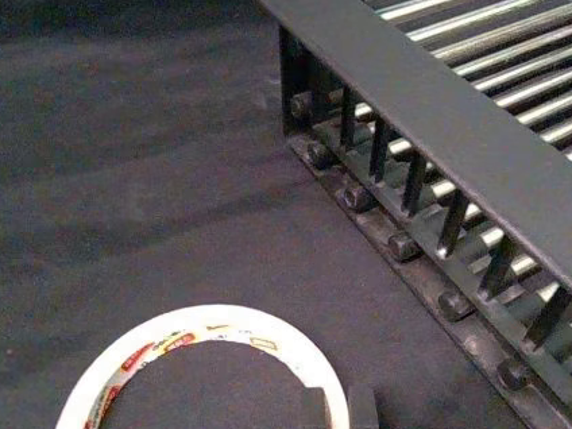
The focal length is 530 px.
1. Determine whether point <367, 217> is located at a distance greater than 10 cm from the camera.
yes
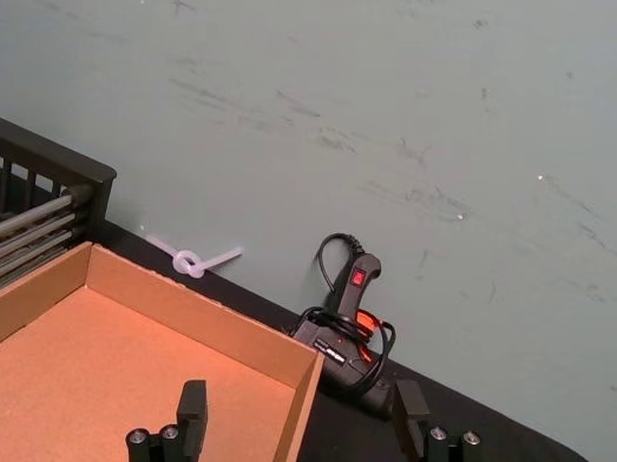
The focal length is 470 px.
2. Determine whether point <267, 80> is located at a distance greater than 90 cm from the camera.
no
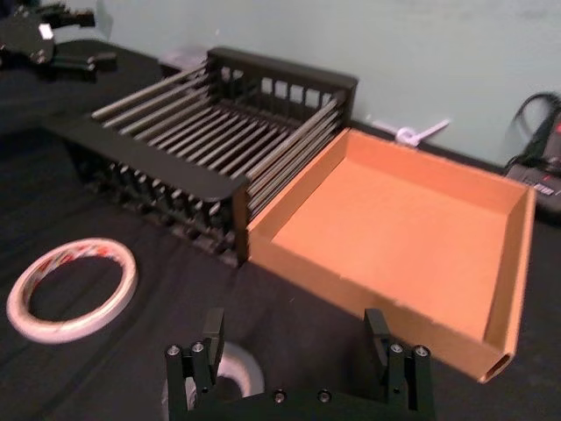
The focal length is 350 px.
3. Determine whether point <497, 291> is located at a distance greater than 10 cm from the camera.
yes
